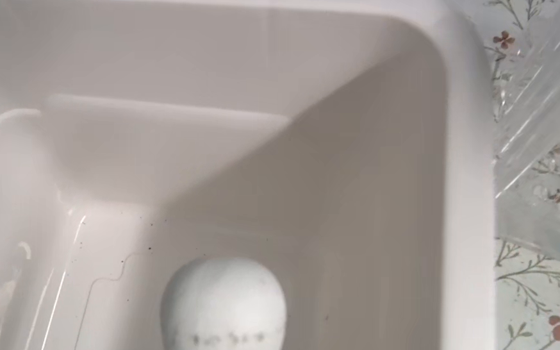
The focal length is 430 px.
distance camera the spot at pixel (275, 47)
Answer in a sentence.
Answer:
It's 6.4 in away.
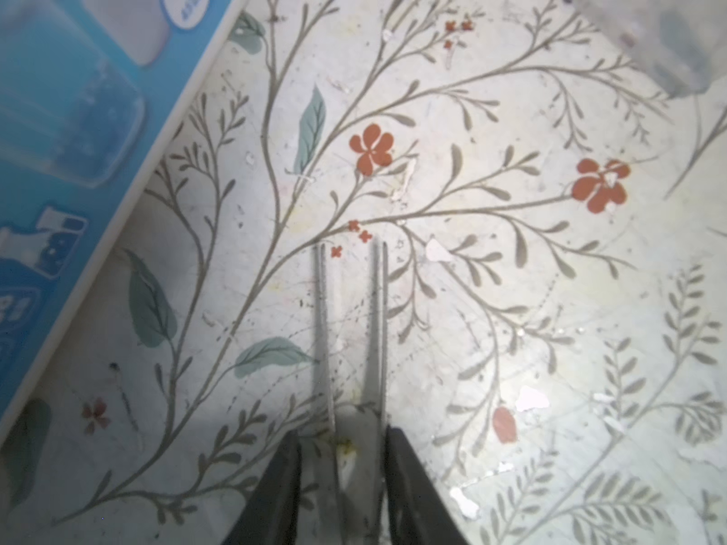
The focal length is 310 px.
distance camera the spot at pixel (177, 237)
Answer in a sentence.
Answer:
It's 4.0 in away.
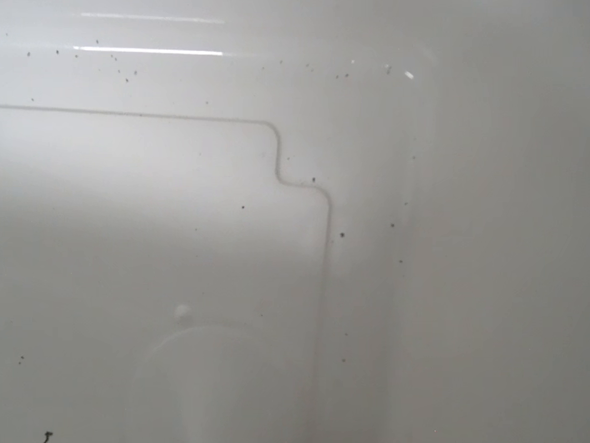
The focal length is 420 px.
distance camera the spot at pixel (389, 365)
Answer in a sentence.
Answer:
It's 6.0 in away.
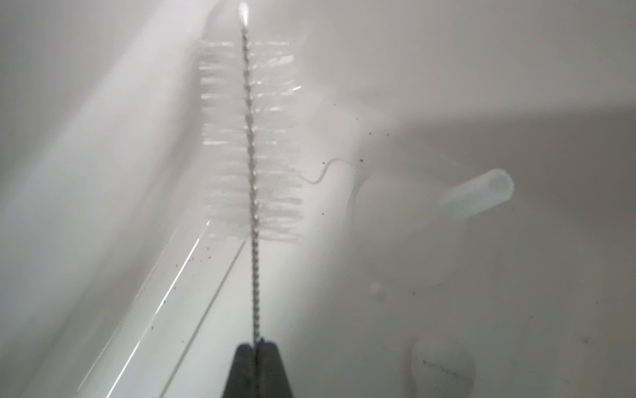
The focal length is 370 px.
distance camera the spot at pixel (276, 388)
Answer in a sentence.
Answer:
It's 3.2 in away.
